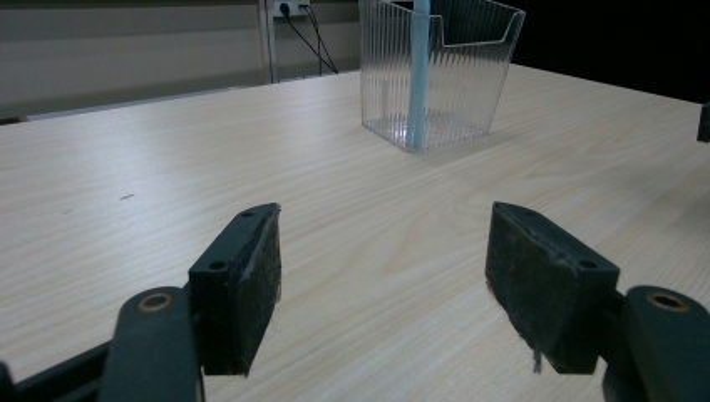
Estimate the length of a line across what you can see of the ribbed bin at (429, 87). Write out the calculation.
Physical span ≈ 12.2 cm
Edge pixels: (362, 76), (504, 76)
Span in pixels = 504 − 362 = 142 px
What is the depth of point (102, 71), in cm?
129.8
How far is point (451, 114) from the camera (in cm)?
30.2
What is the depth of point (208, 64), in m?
1.488
